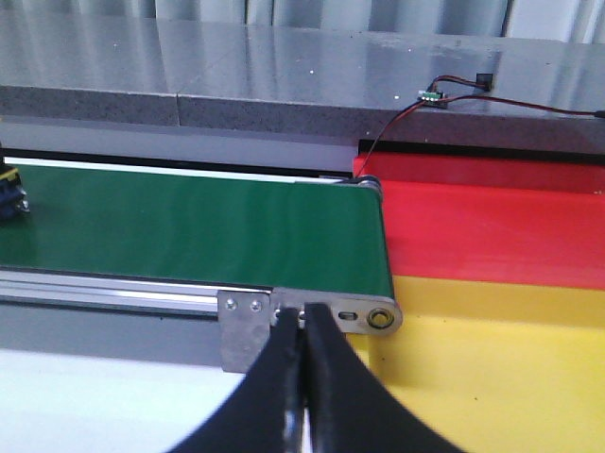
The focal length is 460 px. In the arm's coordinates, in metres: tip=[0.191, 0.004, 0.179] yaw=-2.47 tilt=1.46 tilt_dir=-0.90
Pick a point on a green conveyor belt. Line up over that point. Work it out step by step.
Green conveyor belt: at (247, 233)
Going straight down, the gripper lands: below the picture
Offset right in the picture ≈ -0.042 m
Offset up in the picture ≈ 0.212 m
Picture right, in the arm's axes = (cos(yaw), sin(yaw)) = (cos(-2.47), sin(-2.47)) = (-0.783, -0.622)
Picture up, in the arm's axes = (-sin(yaw), cos(yaw)) = (0.622, -0.783)
Move = offset right × picture right + offset up × picture up = -0.042 × (-0.783, -0.622) + 0.212 × (0.622, -0.783) = (0.165, -0.140) m
Goal = tip + move = (0.191, 0.004) + (0.165, -0.140) = (0.356, -0.136) m
Length of the move = √(0.165² + (-0.140)²) = 0.216 m
Lined up before the move (within 0.02 m)? 0.216 ≥ 0.02, so no
